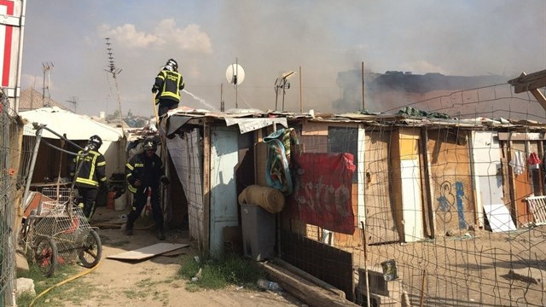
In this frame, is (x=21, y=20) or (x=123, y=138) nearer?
(x=21, y=20)

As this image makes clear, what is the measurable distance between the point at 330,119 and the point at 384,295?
162 inches

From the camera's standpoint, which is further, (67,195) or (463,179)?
(463,179)

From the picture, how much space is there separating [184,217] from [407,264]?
5534 mm

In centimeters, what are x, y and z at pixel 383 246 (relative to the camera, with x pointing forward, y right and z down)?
(832, 237, 200)

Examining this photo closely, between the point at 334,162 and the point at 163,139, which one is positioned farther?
the point at 163,139

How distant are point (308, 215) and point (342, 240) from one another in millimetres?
2876

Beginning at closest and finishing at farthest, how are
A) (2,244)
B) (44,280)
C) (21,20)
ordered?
(2,244)
(21,20)
(44,280)

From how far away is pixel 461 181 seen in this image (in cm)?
986

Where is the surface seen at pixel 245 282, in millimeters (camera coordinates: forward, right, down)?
(5773, -412, 1922)

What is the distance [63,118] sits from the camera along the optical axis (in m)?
13.3

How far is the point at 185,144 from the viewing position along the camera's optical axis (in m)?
8.04

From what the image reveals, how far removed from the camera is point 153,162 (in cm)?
866

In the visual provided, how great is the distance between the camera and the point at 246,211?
6.27m

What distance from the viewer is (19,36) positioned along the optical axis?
4.32 meters

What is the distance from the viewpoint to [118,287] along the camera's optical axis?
564cm

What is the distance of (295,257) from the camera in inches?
233

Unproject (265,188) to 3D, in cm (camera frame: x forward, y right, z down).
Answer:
(600, -11, 53)

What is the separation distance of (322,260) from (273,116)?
116 inches

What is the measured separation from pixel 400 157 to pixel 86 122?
10.7 metres

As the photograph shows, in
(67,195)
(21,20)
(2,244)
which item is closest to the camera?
(2,244)

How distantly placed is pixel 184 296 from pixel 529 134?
425 inches

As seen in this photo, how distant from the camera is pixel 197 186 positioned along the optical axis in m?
7.34
